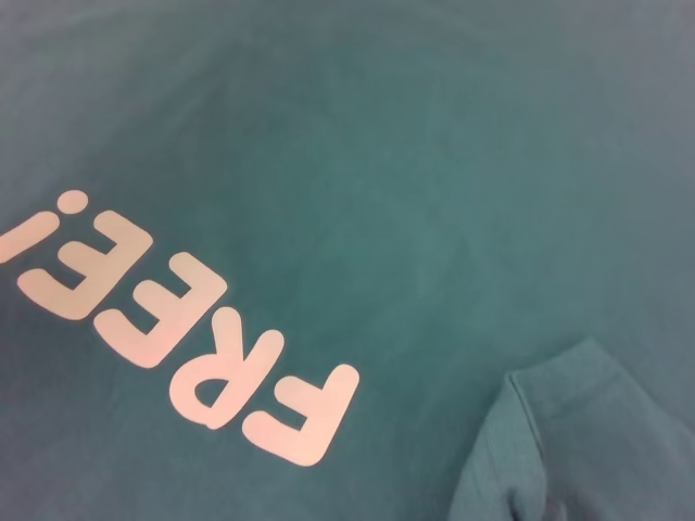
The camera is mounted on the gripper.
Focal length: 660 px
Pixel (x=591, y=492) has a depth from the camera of 265 millimeters.
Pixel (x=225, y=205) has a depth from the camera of 323 millimeters.
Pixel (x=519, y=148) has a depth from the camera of 366 millimeters.
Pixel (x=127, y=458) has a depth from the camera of 253 millimeters.
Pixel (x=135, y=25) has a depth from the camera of 387 millimeters.
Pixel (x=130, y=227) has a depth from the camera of 310 millimeters.
